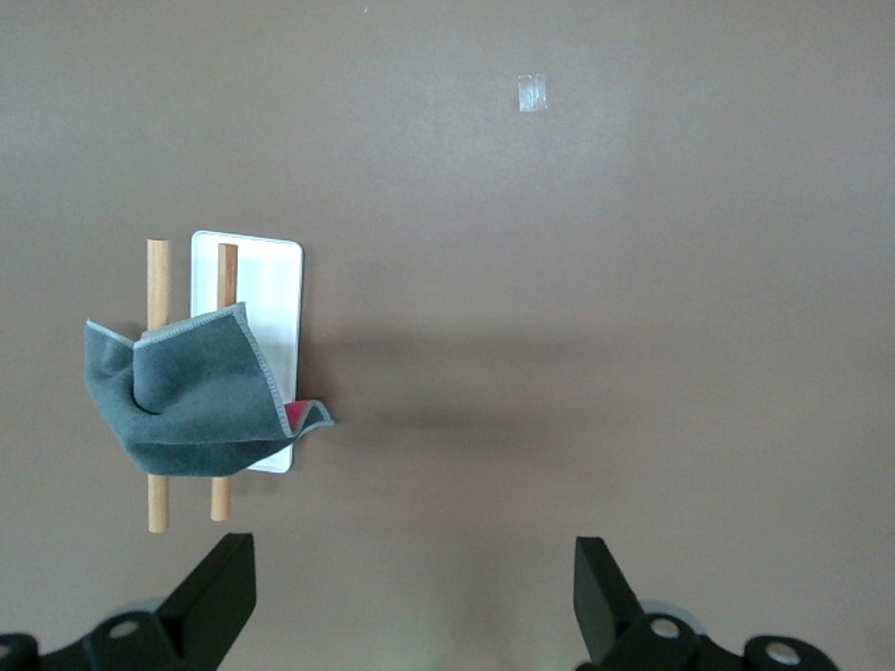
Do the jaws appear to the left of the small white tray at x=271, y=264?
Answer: No
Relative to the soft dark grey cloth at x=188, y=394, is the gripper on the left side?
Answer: No
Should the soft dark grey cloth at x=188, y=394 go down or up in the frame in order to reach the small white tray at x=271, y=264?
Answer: Up
